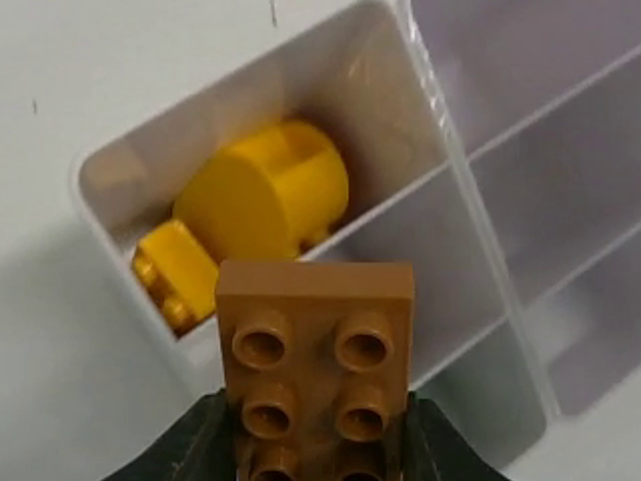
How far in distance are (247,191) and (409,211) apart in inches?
2.11

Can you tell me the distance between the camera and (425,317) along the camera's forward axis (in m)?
0.29

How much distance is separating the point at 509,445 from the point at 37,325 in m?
0.18

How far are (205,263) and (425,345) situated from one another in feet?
0.26

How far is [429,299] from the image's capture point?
28.9 centimetres

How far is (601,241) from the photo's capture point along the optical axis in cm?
27.7

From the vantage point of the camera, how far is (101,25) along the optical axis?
1.080ft

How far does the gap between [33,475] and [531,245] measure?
0.746 feet

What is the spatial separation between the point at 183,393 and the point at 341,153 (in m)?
0.11

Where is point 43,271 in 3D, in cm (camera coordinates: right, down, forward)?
(-10.6, 1.2, 30.5)

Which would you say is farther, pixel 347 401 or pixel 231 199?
pixel 231 199

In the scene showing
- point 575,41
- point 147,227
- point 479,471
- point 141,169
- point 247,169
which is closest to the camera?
point 479,471

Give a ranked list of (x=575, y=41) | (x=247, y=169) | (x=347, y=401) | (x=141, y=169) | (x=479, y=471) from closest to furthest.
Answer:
(x=479, y=471) → (x=347, y=401) → (x=141, y=169) → (x=247, y=169) → (x=575, y=41)

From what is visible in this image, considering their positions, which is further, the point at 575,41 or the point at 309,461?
the point at 575,41

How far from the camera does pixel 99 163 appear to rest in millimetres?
189

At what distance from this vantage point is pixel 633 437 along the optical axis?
347mm

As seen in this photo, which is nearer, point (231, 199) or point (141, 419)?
point (231, 199)

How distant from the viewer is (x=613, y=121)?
0.30 meters

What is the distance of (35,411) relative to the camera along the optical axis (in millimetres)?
295

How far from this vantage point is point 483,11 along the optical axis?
11.81 inches

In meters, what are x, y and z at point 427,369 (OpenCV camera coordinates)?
(0.033, 0.040, 0.240)

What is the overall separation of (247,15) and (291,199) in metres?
0.13

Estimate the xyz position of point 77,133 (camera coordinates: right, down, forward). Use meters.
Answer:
(-0.096, -0.042, 0.319)
